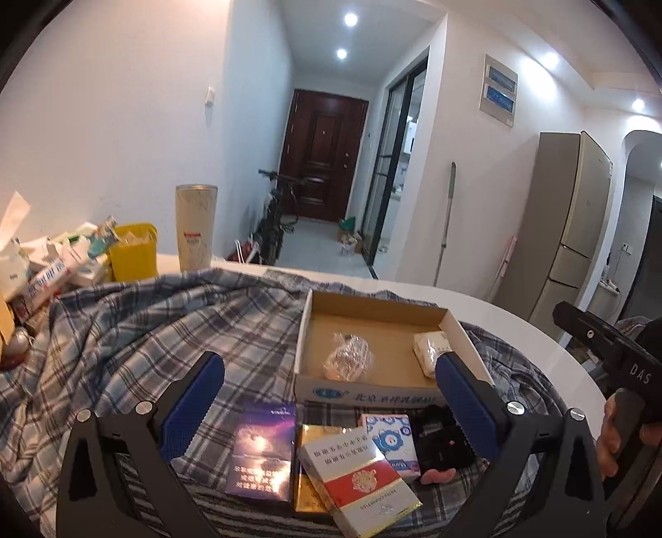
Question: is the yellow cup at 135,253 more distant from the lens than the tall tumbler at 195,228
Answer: no

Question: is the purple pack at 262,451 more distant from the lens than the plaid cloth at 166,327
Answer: no

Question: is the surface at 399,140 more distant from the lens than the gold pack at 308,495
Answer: yes

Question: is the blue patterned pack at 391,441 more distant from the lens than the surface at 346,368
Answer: no

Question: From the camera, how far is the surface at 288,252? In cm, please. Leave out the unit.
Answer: 271.2

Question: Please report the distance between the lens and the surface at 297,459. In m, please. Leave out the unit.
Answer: 0.170

